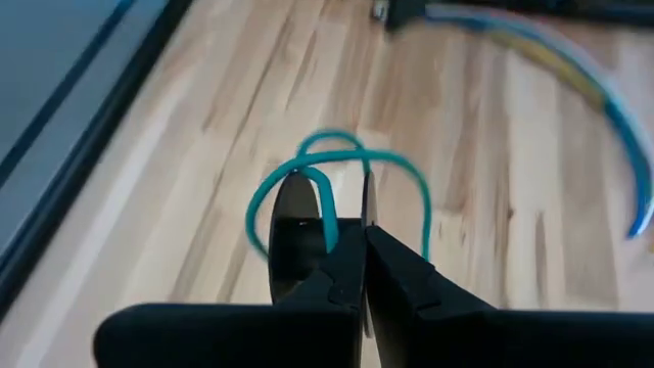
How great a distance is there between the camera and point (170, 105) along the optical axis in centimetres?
39.7

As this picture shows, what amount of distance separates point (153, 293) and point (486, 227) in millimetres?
325

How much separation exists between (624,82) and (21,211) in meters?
0.696

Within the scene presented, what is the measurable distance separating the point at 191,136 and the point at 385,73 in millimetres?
244

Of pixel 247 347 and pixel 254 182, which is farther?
pixel 254 182

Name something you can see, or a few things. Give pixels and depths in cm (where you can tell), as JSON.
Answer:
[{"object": "small round dark disc", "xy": [294, 237], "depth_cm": 13.0}, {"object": "cord", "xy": [329, 222]}]

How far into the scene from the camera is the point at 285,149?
1.203 ft

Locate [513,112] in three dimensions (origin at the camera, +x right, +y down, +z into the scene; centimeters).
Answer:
(21.0, -8.5, 37.7)

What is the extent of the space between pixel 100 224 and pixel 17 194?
0.374 ft

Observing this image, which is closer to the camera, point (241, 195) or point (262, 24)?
point (241, 195)

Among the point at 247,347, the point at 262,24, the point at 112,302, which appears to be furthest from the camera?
the point at 262,24

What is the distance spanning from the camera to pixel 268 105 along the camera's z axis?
393 mm

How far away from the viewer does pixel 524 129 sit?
0.367 meters

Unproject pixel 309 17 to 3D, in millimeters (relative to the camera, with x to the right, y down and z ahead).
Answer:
(-29, -233, 453)

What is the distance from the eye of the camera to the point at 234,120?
1.266 feet

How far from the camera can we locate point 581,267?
303 mm

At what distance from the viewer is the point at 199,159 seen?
365mm

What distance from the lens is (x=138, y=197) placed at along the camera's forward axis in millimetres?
348
